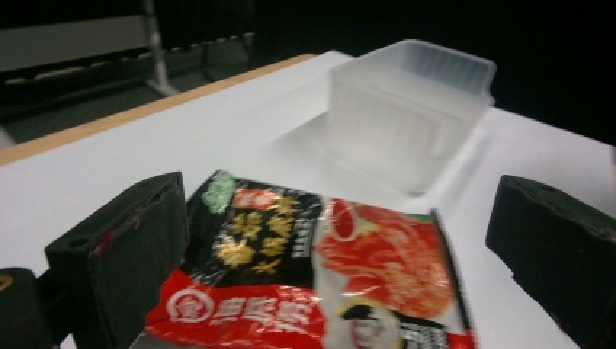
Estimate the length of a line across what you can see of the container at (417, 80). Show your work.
True size ≈ 16.2 cm
Edges: (332, 68), (466, 135)
Size in the image = √((466 − 332)² + (135 − 68)²) = 150 px
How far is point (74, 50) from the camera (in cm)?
142.8
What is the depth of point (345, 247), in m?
0.23
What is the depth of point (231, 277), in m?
0.21
